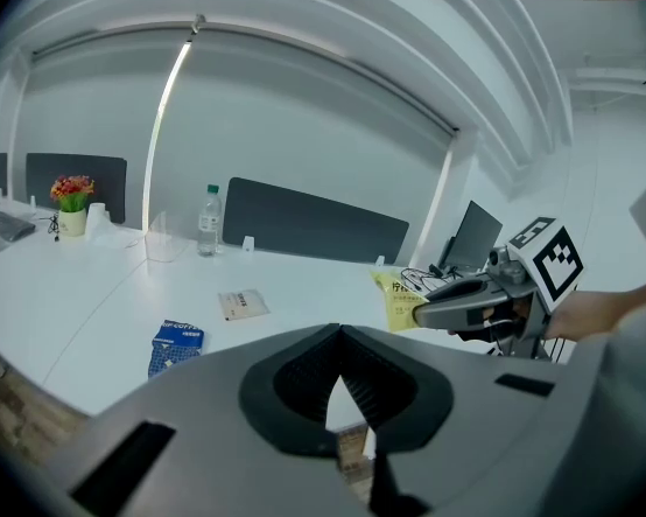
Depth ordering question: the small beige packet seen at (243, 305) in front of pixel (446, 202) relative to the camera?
Yes
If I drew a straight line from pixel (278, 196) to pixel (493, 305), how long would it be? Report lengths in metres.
Around 0.615 m
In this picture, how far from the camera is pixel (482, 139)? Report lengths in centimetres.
Around 78.5 cm
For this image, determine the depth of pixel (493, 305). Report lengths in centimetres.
Around 12.6 cm
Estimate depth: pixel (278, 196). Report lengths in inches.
Around 22.8 in
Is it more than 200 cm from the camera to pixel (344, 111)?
No
